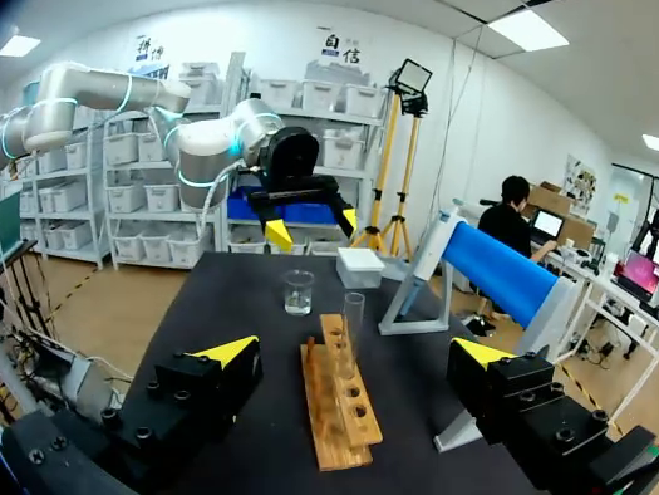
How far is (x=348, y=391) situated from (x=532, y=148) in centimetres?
376.4

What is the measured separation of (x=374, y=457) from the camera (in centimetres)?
26.7

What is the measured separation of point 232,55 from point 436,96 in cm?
195.5

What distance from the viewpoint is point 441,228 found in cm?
39.3

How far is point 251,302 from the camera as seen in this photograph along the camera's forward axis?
1.950ft

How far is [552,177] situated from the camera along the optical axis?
2.739m

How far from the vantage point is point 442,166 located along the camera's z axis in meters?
2.518

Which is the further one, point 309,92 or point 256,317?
point 309,92

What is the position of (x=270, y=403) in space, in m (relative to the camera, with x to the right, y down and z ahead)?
(-0.095, 0.234, 0.345)

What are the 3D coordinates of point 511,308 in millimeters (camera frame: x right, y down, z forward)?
(212, 73, 252)

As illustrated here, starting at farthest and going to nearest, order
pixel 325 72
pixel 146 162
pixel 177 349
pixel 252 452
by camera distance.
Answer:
pixel 325 72 → pixel 146 162 → pixel 177 349 → pixel 252 452

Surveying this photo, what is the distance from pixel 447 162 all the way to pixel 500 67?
4.997 feet

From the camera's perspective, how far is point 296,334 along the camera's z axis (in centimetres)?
50.7

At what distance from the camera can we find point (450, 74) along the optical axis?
7.039 feet

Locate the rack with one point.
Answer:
(337,411)

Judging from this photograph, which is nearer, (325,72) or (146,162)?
(146,162)

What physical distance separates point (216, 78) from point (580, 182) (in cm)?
517.9

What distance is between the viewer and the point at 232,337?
0.473 meters
